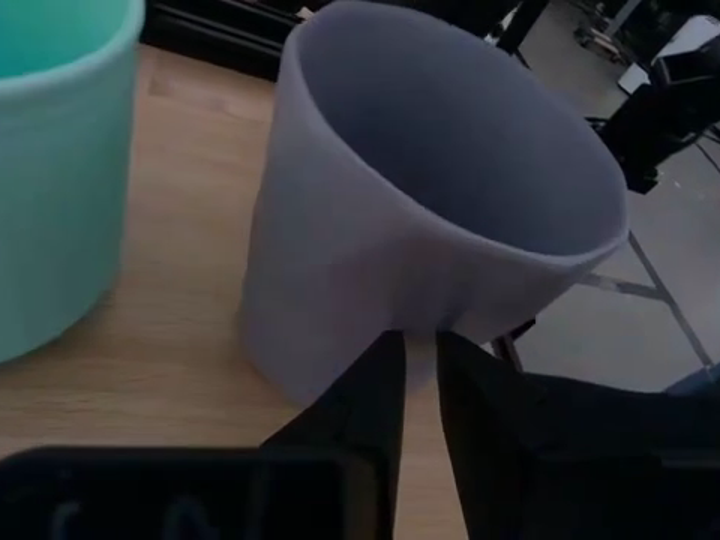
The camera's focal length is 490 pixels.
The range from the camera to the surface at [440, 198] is 16.7 cm.
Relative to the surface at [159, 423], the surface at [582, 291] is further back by 157.7 cm.
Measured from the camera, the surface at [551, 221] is 13.7 cm away.
